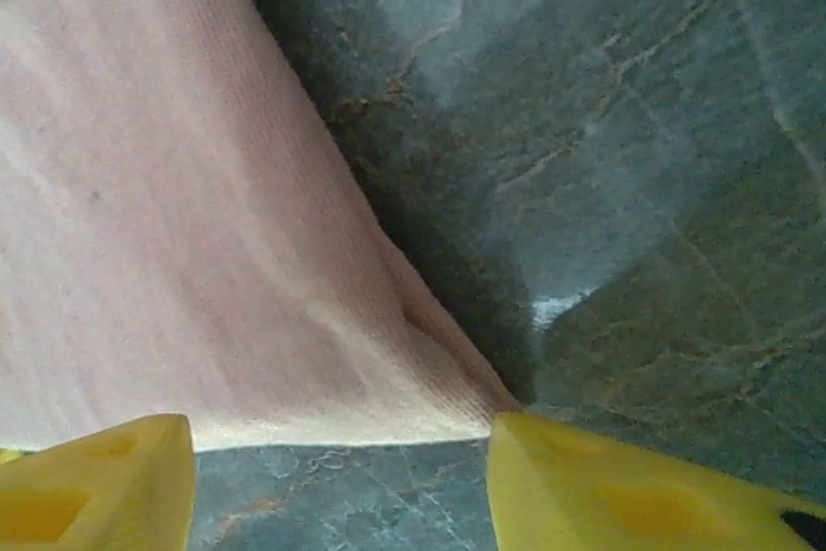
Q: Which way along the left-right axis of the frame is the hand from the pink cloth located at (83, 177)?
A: right
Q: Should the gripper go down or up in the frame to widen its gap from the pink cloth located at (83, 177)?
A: down
